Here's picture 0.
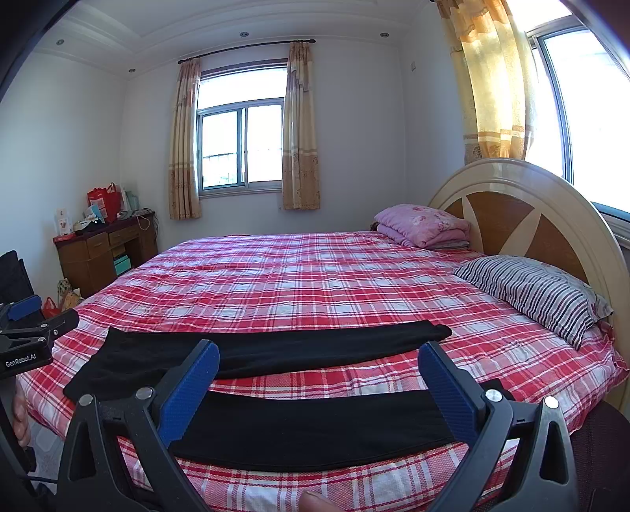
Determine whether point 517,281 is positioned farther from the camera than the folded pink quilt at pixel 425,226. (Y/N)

N

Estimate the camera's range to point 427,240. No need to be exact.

1.2 metres

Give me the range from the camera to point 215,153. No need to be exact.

2.3 metres

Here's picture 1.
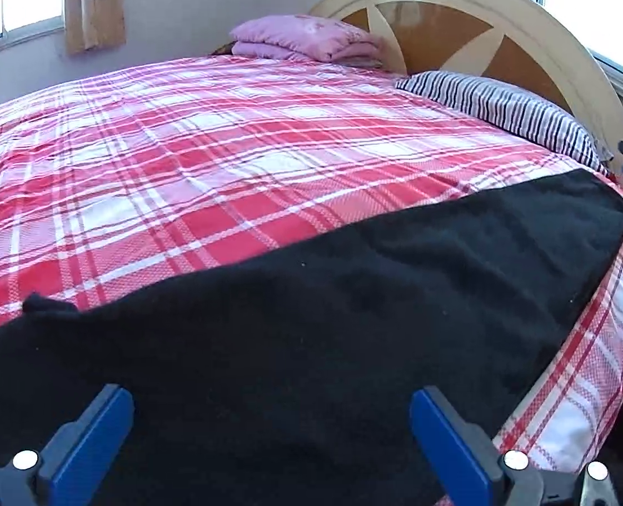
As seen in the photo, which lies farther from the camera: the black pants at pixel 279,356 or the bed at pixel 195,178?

the bed

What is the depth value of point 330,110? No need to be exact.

0.5 metres

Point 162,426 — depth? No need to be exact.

0.1 metres

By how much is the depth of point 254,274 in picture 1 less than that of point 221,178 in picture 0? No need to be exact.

2.2 metres

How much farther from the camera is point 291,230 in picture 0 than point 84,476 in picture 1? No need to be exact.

2.4 metres

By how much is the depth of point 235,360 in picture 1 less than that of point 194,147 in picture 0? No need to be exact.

2.0 metres

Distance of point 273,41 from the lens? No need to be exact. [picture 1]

1.2 metres

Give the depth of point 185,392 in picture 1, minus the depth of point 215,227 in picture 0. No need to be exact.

-2.3 metres

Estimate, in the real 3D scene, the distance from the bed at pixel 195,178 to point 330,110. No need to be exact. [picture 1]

0.3 metres

